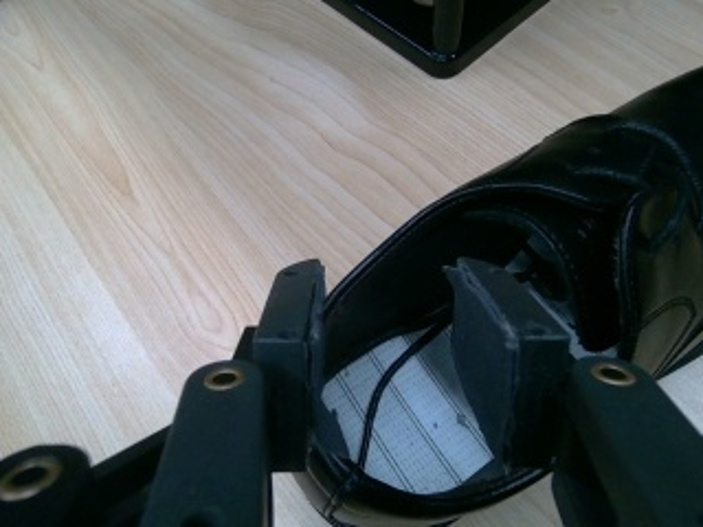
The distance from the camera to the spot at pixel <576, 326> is 13cm.
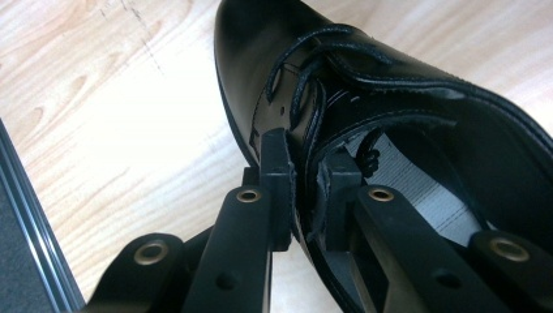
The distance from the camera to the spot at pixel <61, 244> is 24cm.
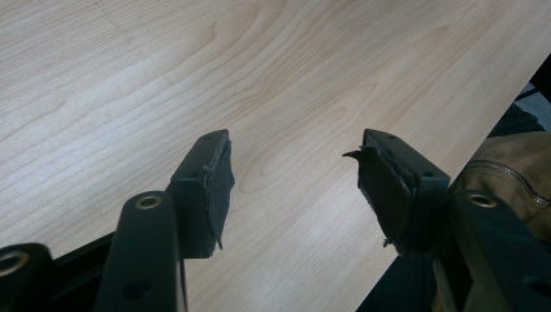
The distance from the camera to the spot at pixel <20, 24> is 20cm.
